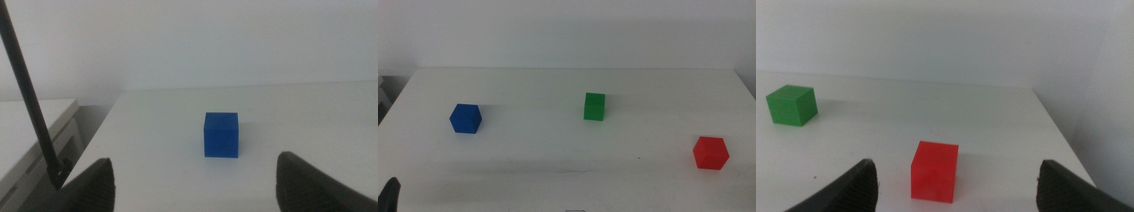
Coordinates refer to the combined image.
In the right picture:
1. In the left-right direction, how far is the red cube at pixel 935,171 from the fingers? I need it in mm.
Should be 18 millimetres to the left.
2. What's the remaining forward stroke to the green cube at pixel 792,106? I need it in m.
Still 0.301 metres.
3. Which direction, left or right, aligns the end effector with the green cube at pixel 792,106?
Left, judging by the image.
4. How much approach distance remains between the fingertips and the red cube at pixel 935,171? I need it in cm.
15.5 centimetres or so.
